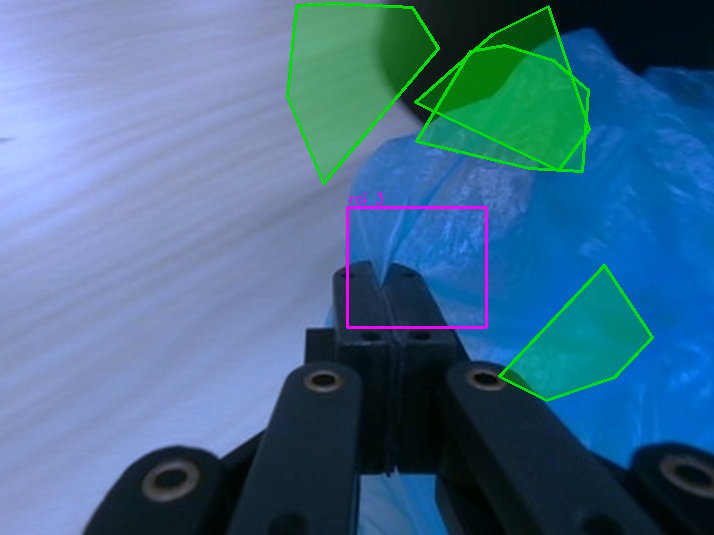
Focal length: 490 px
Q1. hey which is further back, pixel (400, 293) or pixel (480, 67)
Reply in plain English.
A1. From the camera's viewpoint, the farther of pixel (400, 293) and pixel (480, 67) is pixel (480, 67).

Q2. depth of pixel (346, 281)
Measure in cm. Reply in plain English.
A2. The z-distance from the camera to pixel (346, 281) is 11.2cm.

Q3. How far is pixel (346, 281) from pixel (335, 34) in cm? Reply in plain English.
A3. The distance of pixel (346, 281) from pixel (335, 34) is about 25.0cm.

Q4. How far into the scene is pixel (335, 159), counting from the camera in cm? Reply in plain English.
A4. From the lens, pixel (335, 159) is about 24.4cm away.

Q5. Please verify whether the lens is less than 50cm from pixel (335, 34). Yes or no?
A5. Yes

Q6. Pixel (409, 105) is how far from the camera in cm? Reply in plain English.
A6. Looking through the camera, pixel (409, 105) is about 27.2cm away.

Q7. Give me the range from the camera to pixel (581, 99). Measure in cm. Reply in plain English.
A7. Pixel (581, 99) appears at a camera distance of 19.1cm.

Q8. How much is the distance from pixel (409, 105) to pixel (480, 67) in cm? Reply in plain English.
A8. Pixel (480, 67) lies at a distance from pixel (409, 105) of about 5.2cm.

